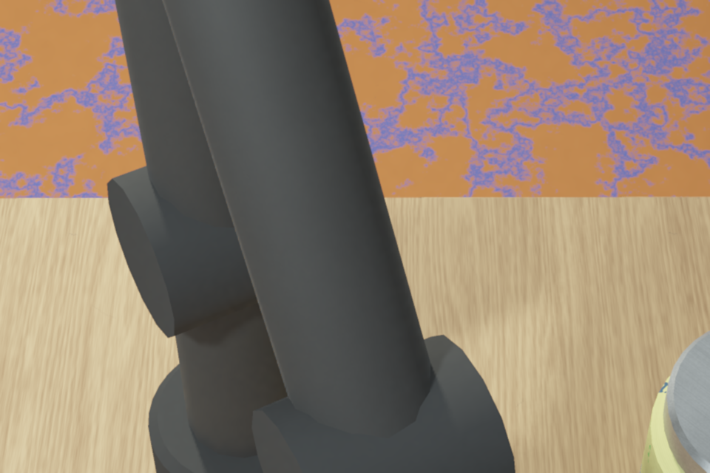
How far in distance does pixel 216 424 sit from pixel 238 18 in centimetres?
22.1

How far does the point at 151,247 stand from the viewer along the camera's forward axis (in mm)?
542

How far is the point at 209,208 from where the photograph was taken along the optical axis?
541 mm

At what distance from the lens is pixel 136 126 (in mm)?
2052

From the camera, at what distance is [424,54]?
212.8 cm

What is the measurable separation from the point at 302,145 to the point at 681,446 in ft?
0.622

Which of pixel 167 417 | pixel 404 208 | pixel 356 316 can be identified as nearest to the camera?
pixel 356 316

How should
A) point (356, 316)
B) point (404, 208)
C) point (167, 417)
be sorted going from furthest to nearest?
point (404, 208)
point (167, 417)
point (356, 316)

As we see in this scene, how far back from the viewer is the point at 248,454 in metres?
0.641

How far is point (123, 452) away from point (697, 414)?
0.778 feet

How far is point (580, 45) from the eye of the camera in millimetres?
2135

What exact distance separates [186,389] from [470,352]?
14.1cm

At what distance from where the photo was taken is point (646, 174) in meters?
1.990

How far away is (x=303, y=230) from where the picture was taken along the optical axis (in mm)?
471

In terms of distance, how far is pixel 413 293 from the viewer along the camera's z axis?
73.8cm

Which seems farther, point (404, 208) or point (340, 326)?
point (404, 208)

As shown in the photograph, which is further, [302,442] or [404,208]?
[404,208]

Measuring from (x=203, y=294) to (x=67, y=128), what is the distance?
5.039ft

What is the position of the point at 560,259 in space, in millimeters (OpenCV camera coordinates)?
(90, 10, 750)

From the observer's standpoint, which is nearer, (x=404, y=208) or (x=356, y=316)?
(x=356, y=316)

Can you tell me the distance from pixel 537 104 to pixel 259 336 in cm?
151.1

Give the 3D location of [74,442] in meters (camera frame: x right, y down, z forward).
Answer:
(-0.113, 0.083, 0.690)

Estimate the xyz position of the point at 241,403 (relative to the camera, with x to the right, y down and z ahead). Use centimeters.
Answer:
(-4.1, 6.0, 61.6)
